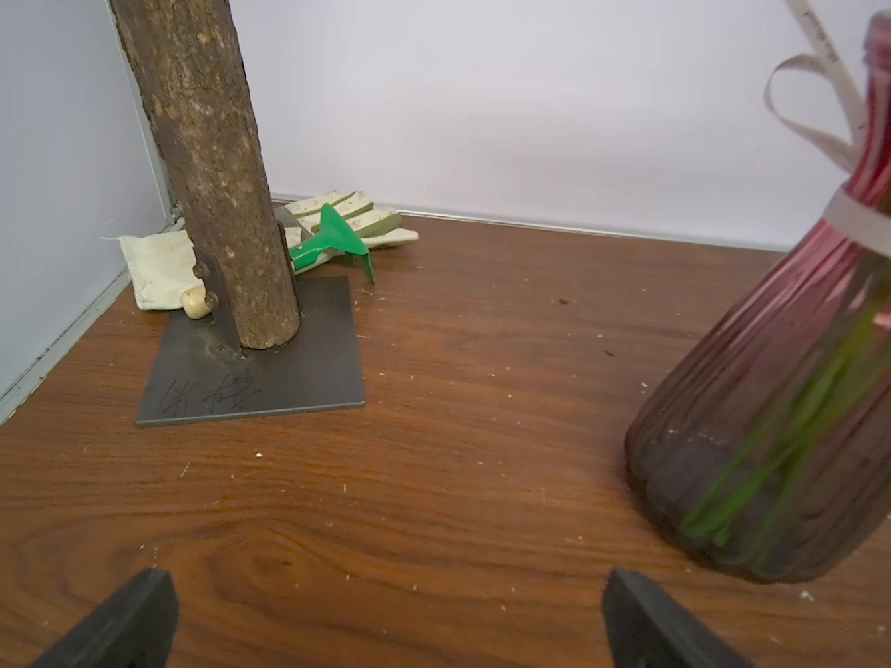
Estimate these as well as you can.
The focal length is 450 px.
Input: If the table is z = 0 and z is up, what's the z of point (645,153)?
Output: Approx. 75 millimetres
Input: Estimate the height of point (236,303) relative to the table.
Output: Approx. 43 millimetres
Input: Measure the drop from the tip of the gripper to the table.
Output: Approx. 131 millimetres
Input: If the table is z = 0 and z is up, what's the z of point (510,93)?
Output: Approx. 118 millimetres
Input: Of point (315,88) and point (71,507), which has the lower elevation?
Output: Point (71,507)
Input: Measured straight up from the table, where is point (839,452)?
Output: Approx. 93 millimetres
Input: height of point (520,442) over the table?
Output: Approx. 0 millimetres
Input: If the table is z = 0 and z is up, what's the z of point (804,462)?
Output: Approx. 84 millimetres
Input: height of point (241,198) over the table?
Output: Approx. 115 millimetres
